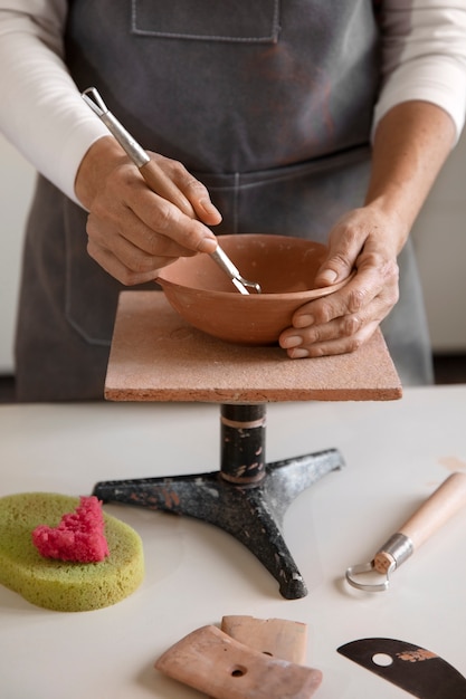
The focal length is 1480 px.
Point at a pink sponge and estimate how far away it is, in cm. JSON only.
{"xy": [75, 535], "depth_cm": 115.8}
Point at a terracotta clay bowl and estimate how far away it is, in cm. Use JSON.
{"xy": [253, 265], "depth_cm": 132.0}
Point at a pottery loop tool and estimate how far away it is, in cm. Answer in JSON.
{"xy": [160, 181], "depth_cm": 120.6}
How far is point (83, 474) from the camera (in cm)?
135.0
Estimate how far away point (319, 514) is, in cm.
128.9
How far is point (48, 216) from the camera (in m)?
1.587
